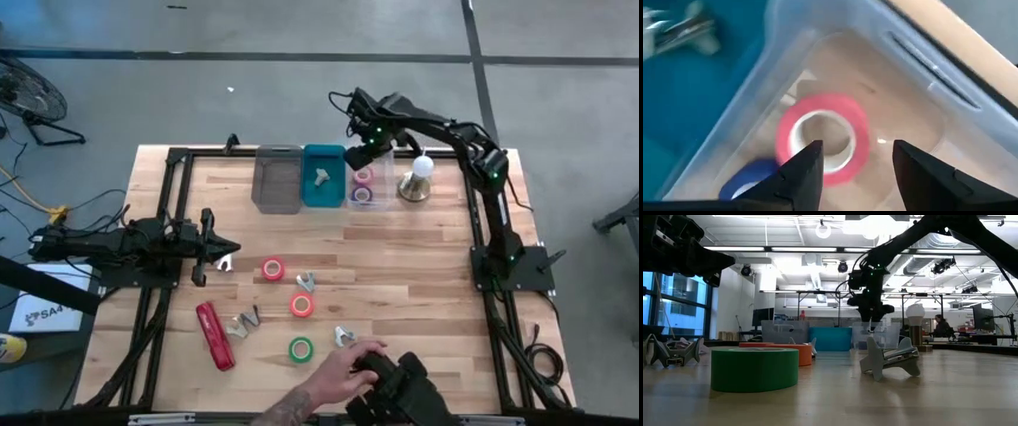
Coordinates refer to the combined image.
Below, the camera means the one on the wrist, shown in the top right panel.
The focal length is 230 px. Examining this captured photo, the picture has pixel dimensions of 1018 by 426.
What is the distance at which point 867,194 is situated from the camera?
0.615 feet

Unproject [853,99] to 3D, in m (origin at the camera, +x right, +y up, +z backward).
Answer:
(0.017, 0.004, -0.174)

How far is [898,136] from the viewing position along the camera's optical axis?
0.576 ft

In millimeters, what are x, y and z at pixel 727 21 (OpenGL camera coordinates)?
(-74, 61, -170)

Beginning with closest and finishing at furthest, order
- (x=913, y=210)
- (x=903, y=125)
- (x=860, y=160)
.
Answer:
(x=913, y=210) < (x=860, y=160) < (x=903, y=125)

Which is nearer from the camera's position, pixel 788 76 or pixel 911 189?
pixel 911 189

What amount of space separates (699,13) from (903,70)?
0.15 m

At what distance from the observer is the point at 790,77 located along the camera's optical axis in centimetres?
17.5

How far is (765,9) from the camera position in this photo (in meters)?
0.17

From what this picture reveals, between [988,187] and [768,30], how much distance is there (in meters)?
0.16

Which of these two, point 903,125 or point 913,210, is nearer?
point 913,210

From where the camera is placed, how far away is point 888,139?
0.18m

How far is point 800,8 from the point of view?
0.513ft

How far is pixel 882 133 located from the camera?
0.578 ft

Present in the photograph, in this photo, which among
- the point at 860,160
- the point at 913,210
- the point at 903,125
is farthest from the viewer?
the point at 903,125

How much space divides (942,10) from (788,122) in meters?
0.13

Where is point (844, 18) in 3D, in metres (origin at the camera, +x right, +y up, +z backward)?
(0.010, 0.060, -0.161)

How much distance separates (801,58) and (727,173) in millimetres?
115

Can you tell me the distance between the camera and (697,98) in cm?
18.5

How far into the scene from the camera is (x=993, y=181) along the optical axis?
176 mm

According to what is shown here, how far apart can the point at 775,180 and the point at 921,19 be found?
138 millimetres

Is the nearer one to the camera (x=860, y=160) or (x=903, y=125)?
(x=860, y=160)

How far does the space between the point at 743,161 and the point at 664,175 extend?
2.83 inches
